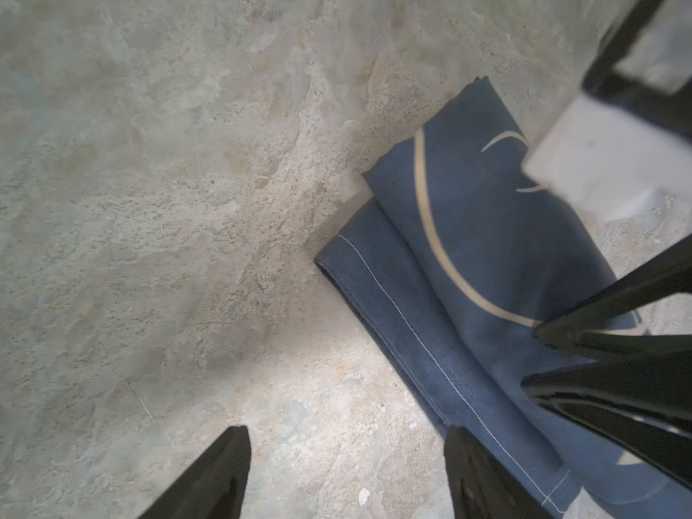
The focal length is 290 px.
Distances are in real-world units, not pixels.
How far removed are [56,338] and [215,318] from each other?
73 millimetres

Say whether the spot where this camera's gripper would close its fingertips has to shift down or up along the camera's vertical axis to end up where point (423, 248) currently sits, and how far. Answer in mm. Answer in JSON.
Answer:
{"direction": "up", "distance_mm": 58}

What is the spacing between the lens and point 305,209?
16.9 centimetres

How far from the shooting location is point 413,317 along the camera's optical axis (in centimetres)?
17.3

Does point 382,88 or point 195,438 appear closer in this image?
point 195,438

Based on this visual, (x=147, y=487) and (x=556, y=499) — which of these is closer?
(x=147, y=487)

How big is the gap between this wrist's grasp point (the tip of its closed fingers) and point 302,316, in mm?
79

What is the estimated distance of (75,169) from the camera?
150 mm

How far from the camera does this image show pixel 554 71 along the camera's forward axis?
205 mm

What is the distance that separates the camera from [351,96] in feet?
0.58

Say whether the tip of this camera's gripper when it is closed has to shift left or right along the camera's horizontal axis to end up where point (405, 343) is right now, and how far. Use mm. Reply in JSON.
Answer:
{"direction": "right", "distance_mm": 33}

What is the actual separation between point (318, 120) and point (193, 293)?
0.12 metres

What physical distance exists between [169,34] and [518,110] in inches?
8.55

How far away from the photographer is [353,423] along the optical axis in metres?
0.17

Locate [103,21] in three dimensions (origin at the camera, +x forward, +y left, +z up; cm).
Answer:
(15.6, 12.5, 11.5)

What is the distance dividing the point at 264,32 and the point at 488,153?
5.78 inches

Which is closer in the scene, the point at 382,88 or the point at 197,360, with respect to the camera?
the point at 197,360

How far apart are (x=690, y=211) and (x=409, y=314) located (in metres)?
0.25

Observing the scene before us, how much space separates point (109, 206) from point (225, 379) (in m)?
0.10

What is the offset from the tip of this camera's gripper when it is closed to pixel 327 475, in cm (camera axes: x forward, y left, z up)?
(6.9, 1.3, -6.2)

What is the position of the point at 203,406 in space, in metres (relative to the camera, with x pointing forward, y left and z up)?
(0.154, 0.075, -0.073)

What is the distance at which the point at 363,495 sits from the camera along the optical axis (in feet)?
0.54

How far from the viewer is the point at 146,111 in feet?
0.52

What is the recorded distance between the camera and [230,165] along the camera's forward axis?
0.536 ft

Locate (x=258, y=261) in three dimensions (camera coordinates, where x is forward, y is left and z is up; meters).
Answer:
(0.163, 0.049, -0.002)
